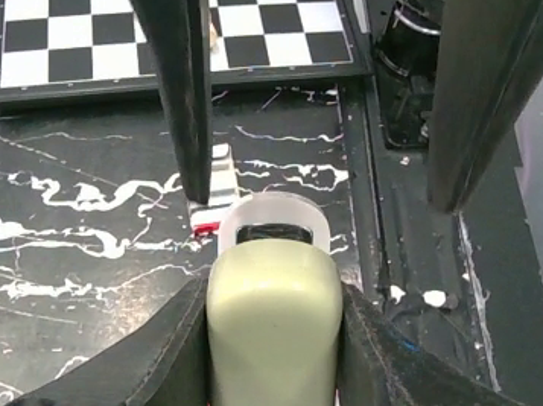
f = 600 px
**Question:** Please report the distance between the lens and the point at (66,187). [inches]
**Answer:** roughly 17.8 inches

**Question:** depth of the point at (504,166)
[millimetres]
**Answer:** roughly 494 millimetres

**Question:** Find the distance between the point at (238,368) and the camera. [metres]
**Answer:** roughly 0.122 metres

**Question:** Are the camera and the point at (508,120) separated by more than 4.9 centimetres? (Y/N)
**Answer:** Y

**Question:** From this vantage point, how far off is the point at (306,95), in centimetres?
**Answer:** roughly 51.5 centimetres

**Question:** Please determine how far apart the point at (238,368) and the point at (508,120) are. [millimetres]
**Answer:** roughly 73 millimetres

